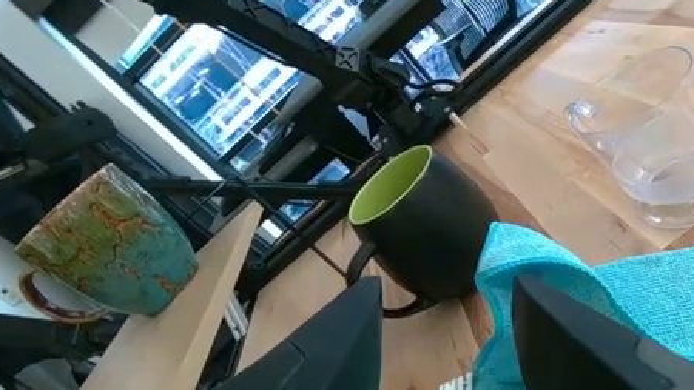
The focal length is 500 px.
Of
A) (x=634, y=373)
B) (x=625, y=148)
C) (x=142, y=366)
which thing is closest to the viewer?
(x=634, y=373)

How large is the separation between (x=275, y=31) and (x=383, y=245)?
358 millimetres

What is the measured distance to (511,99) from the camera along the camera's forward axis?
64.4 centimetres

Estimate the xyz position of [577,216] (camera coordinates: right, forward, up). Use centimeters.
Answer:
(17.5, 36.1, -1.6)

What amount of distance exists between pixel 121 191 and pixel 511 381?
33.7cm

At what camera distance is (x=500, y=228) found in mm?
269

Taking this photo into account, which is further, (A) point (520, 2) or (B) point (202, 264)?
(A) point (520, 2)

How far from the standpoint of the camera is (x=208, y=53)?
141.16 inches

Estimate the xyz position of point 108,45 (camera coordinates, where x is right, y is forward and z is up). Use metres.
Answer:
(-1.640, 3.720, 1.038)

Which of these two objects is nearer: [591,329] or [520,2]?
[591,329]

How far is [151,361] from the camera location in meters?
0.35

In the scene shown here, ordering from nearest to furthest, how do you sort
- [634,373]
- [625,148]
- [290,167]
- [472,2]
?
[634,373]
[625,148]
[290,167]
[472,2]

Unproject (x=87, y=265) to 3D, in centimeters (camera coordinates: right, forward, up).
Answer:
(-19.9, 41.0, -5.6)

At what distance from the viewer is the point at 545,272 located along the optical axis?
232mm

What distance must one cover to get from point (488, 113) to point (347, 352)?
644mm

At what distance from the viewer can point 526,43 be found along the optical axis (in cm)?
72.5

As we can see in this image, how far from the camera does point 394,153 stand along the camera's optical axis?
768mm

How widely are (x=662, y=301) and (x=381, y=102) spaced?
568mm

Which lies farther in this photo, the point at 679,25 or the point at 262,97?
the point at 262,97

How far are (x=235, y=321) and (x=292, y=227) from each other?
0.20 metres

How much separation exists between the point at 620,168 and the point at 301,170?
0.93 m

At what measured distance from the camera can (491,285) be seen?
264 millimetres

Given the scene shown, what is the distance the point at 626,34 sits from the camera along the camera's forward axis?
1.730 ft
